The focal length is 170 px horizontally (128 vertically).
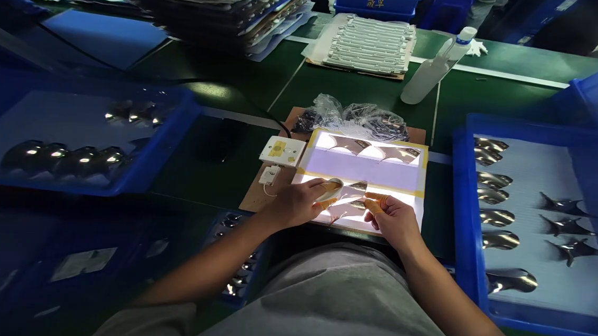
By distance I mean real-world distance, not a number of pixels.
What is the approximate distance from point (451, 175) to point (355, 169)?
0.262m

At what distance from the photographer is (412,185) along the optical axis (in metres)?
0.344

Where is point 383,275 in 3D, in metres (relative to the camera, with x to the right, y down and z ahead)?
(0.131, 0.224, 0.239)

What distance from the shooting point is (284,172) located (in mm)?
434

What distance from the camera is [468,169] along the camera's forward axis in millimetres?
308

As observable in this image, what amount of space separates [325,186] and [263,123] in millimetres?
319

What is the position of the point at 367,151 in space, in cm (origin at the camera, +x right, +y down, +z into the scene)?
(16.7, -5.3, 38.8)

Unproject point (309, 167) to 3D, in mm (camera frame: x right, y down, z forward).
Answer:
(29, -1, 417)

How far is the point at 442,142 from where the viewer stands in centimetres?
42.2

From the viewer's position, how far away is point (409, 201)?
1.079 feet

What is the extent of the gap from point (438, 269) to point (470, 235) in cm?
14.6

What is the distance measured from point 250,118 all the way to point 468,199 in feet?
1.953

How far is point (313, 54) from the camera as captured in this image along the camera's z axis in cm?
61.8

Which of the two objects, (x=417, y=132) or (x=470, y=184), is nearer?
(x=470, y=184)

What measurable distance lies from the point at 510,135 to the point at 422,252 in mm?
533

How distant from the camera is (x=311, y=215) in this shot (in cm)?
28.4

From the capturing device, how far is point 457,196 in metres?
0.333

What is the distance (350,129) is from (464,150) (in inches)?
11.30

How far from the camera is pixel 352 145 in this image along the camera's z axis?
1.274 ft
